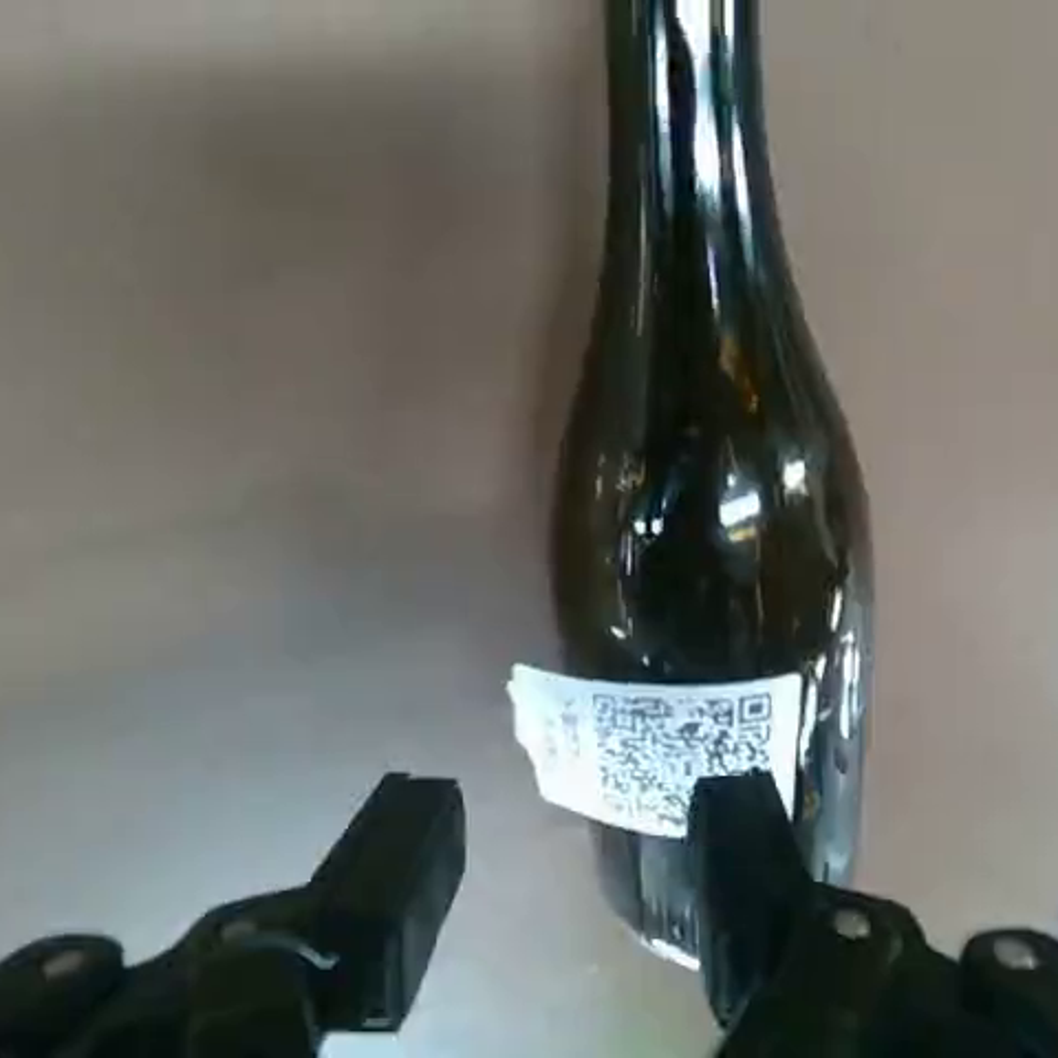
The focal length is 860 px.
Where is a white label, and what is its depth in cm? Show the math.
Position in the image: (662, 750)
Edge pixels: (523, 749), (794, 758)
Size in pixels = sqrt((794 - 523)^2 + (758 - 749)^2) = 271 px
Actual size: about 6.9 cm
Distance from the camera = focal length * actual size / size in pixels = 860 * 6.9 / 271 = 21.9 cm
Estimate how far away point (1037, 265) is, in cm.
26.1
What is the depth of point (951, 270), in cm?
25.2
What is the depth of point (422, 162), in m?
0.194
